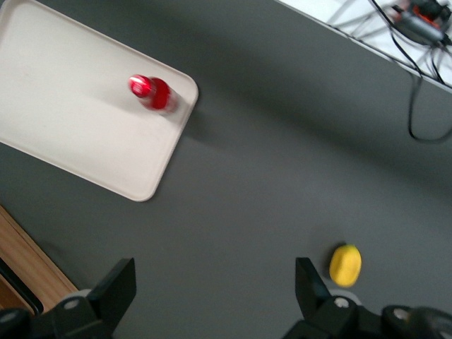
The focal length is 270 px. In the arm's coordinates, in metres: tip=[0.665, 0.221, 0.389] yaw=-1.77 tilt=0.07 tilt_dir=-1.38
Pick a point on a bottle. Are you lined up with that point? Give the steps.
Bottle: at (156, 95)
Spot straight below the gripper: (212, 175)
Gap right in the picture ~ -0.080 m
Gap up in the picture ~ 0.140 m
Picture right, in the arm's axes = (cos(yaw), sin(yaw)) = (cos(-1.77), sin(-1.77)) = (-0.198, -0.980)
Picture up, in the arm's axes = (-sin(yaw), cos(yaw)) = (0.980, -0.198)
Move = gap right * picture right + gap up * picture up = -0.080 * (-0.198, -0.980) + 0.140 * (0.980, -0.198) = (0.153, 0.051) m
New position = tip + move = (0.665, 0.221) + (0.153, 0.051) = (0.818, 0.272) m
Distance to move = sqrt(0.153**2 + 0.051**2) = 0.161 m
Lined up (within 0.02 m)? 0.161 >= 0.02, so no
